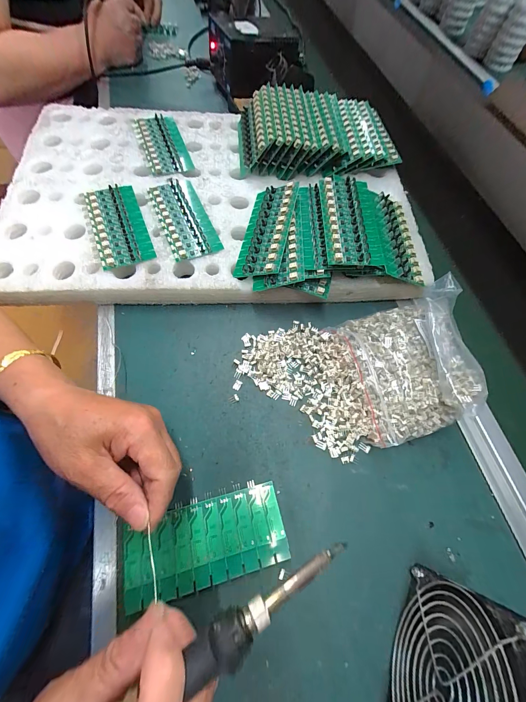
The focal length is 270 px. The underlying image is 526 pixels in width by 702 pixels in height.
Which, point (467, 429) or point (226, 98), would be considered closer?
point (467, 429)

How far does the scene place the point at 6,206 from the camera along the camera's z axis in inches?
14.37

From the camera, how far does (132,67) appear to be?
55.9 cm

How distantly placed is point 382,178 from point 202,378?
0.40 meters

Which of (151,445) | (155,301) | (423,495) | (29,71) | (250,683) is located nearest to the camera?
(151,445)

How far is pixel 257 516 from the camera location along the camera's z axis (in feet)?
0.84

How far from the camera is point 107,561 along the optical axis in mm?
241

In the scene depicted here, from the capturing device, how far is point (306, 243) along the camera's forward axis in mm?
328

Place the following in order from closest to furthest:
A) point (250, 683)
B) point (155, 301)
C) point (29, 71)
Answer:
point (250, 683)
point (155, 301)
point (29, 71)

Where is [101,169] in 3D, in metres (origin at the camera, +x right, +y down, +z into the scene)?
(-0.235, -0.264, 0.399)

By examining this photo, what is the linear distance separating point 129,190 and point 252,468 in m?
0.40

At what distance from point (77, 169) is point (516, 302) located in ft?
2.83

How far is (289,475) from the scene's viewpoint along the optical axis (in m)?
0.28

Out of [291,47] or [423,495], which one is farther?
[291,47]

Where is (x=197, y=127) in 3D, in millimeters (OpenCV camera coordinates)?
(-111, -376, 462)

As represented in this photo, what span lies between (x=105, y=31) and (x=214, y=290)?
665 mm

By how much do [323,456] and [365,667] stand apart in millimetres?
159

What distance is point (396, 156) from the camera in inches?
16.13

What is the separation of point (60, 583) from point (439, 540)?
39.3cm

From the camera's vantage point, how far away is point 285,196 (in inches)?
13.78

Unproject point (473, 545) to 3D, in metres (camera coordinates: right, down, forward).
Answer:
(0.199, 0.184, 0.260)

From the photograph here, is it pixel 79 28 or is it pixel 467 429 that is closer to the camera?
pixel 467 429

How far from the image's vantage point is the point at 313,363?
0.32 meters
